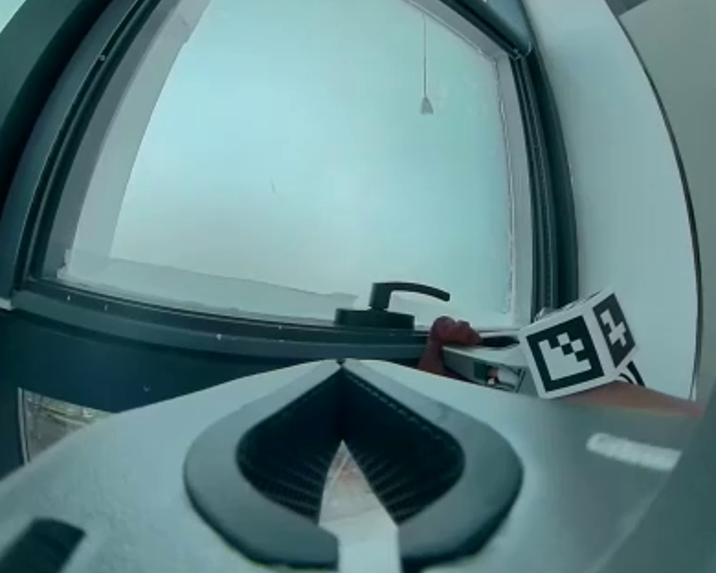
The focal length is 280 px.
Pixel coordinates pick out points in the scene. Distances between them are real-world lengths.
The estimated distance from the spot at (360, 199) to the spot at (208, 11) is 385 millimeters.
The camera sees the spot at (109, 122) at a depth of 212 millimeters.
The spot at (399, 212) appears at a camera distance of 428 millimeters.
Of the spot at (232, 351) and the spot at (542, 144), the more remote from the camera is the spot at (542, 144).
The depth of the spot at (208, 11) is 253 millimeters.
The spot at (360, 199) has a depth from the camera of 393 millimeters.
